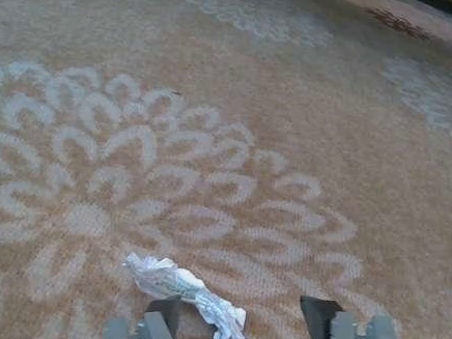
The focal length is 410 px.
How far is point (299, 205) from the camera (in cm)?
36.2
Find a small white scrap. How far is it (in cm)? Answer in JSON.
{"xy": [161, 279], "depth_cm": 24.3}
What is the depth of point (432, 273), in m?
0.352
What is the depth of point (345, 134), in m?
0.500
